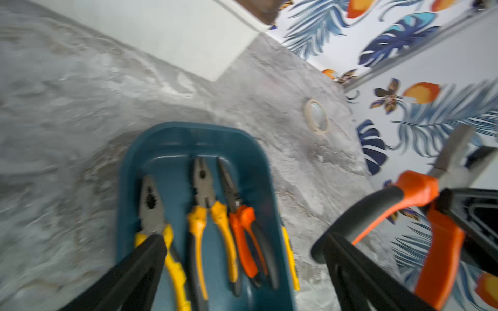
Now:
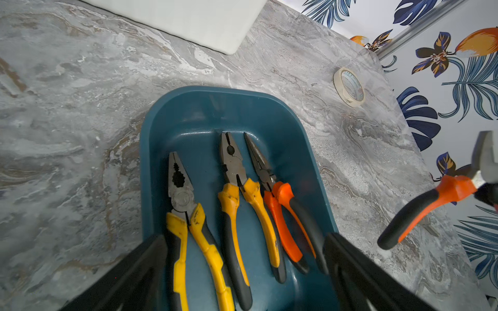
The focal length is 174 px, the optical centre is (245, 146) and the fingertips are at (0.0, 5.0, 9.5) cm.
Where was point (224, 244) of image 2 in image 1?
[188, 263]
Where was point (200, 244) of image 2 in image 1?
[166, 262]
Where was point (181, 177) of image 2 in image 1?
[153, 199]
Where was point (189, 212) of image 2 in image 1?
[159, 232]
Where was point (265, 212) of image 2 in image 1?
[228, 233]
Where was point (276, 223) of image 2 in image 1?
[237, 242]
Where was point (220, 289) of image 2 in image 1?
[180, 303]
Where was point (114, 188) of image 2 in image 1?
[86, 207]
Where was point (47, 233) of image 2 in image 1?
[14, 251]
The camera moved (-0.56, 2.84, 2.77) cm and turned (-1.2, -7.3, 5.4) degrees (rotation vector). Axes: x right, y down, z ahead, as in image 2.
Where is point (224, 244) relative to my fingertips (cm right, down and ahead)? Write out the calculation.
In image 1: (188, 263)
Lens distortion: small, but non-square pixels can throw off triangulation
Estimated depth ≈ 16.9 cm
Right of the camera ≈ -2.0 cm
Down from the camera ≈ 9.0 cm
From the fingertips = (right, down, depth) − fingertips = (-2.0, 9.0, 16.9) − (0.0, 5.0, 9.5) = (-2.0, 4.0, 7.4) cm
Between the fingers? no
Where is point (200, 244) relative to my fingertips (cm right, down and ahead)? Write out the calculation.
In image 1: (166, 262)
Lens distortion: small, but non-square pixels can throw off triangulation
Estimated depth ≈ 15.7 cm
Right of the camera ≈ -4.0 cm
Down from the camera ≈ 8.3 cm
From the fingertips = (right, down, depth) − fingertips = (-4.0, 8.3, 15.7) − (0.0, 5.0, 9.5) = (-4.0, 3.3, 6.2) cm
Between the fingers? no
